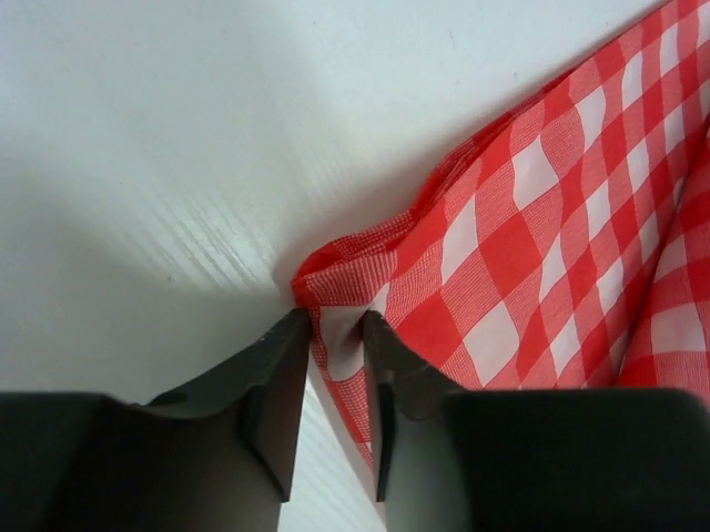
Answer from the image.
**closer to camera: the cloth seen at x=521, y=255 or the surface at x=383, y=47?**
Of the surface at x=383, y=47 and the cloth seen at x=521, y=255, the one nearer the lens is the surface at x=383, y=47.

